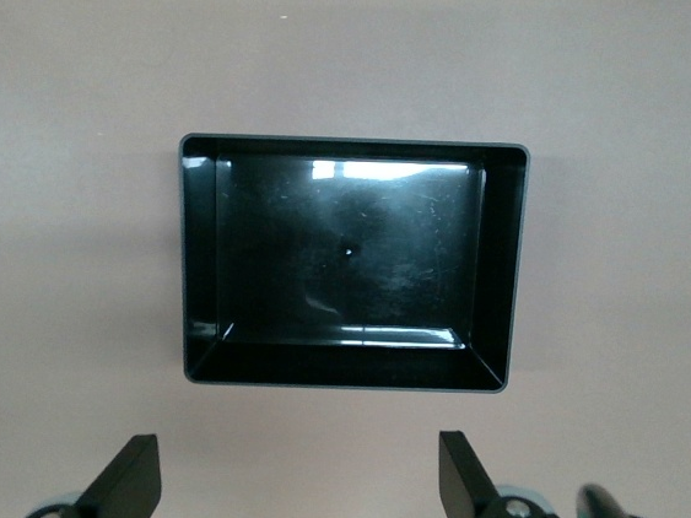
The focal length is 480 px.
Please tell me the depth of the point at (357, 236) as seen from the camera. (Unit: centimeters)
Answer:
54.4 cm
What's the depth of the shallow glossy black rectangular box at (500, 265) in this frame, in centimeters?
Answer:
49.6 cm
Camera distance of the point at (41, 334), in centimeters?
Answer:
55.8 cm
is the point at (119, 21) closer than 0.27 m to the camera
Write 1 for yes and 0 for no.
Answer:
0
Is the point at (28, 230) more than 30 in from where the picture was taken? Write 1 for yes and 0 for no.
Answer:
0
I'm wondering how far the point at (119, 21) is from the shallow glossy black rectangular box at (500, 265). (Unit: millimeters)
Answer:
482 mm
